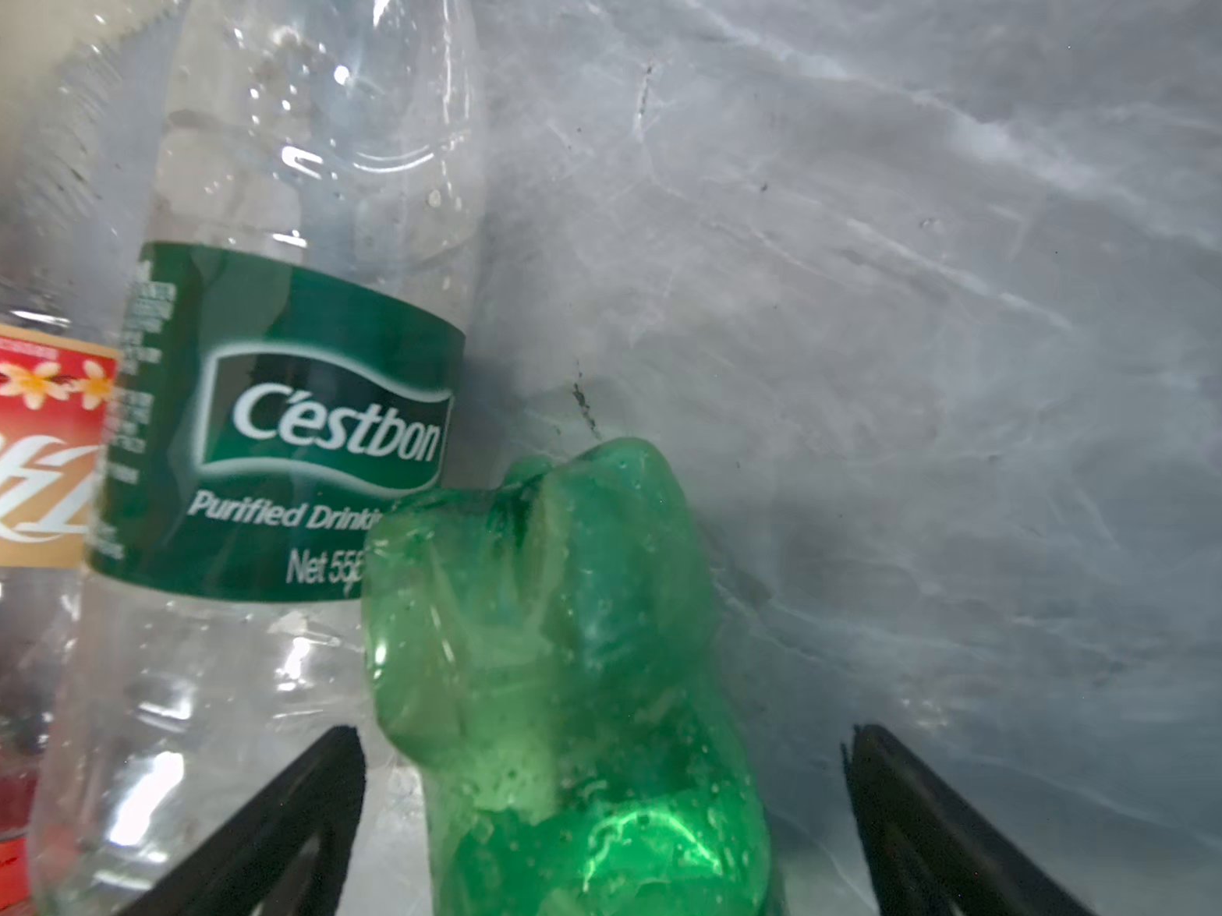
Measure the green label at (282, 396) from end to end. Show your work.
Real size: about 5.5 cm
Edges: (242, 600), (308, 271)
Apparent size = sqrt((308 - 242)^2 + (600 - 271)^2) = 336 px
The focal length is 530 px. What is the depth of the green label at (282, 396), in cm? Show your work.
Depth = focal length * real size / apparent size = 530 * 5.5 / 336 = 8.7 cm
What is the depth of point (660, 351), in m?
0.135
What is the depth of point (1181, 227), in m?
0.113
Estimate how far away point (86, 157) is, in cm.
17.8
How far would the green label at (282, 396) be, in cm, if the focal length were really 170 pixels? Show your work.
Depth = focal length * real size / apparent size = 170 * 5.5 / 336 = 2.8 cm
